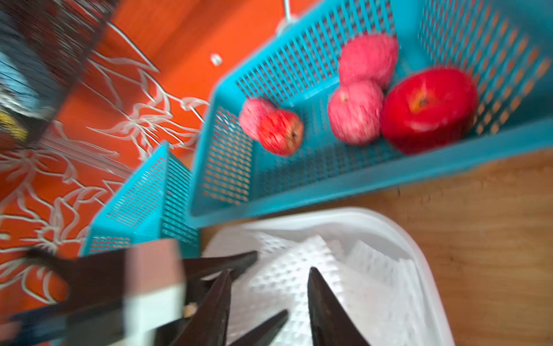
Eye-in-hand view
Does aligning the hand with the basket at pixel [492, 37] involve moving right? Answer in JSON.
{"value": true}
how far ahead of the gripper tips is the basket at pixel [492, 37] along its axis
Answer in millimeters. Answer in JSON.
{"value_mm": 112}
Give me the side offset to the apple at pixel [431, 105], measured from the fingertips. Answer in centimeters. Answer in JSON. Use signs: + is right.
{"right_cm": 13.5}
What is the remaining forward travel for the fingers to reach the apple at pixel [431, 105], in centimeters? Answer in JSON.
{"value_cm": 10.8}
